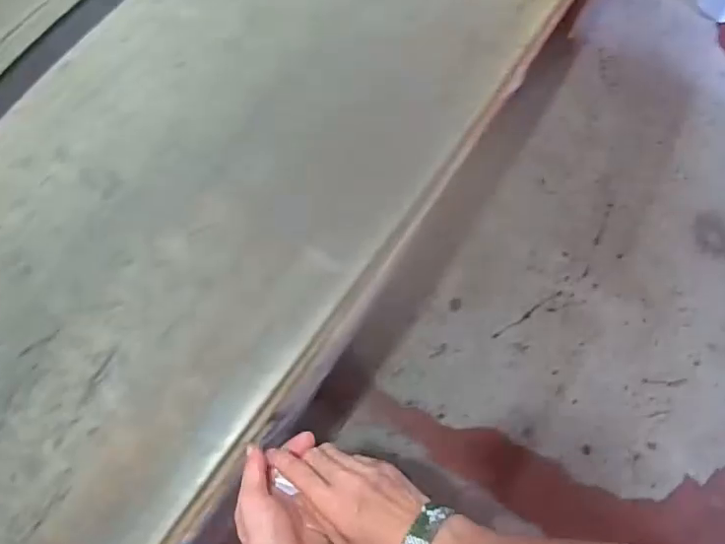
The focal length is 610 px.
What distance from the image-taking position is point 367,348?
1403mm

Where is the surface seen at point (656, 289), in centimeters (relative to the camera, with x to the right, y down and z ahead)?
(80.7, 6.9, 154.0)

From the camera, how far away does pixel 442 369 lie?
1436 mm

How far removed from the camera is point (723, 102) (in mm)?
1770

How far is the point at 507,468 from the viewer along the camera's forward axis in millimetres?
1386

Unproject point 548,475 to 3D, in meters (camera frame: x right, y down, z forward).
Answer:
(0.446, 0.516, 1.397)

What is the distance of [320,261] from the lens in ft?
2.150

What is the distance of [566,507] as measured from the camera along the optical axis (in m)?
1.351

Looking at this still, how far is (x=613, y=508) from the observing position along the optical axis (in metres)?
1.366

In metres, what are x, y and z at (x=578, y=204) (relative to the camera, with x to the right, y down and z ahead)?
(0.598, -0.177, 1.601)

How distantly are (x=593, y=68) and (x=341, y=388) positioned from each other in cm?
124.0

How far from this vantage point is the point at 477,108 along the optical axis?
73.8 centimetres

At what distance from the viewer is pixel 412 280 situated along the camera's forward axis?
1.478 metres
